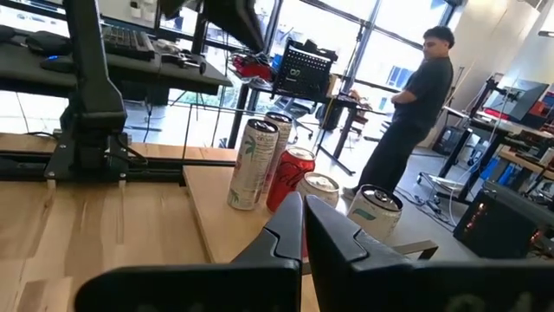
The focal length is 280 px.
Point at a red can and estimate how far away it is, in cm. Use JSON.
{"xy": [297, 163], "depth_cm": 47.3}
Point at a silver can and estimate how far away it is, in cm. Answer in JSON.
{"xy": [318, 185], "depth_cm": 39.4}
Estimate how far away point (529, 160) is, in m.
2.282
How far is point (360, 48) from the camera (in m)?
4.296
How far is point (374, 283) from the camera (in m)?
0.047
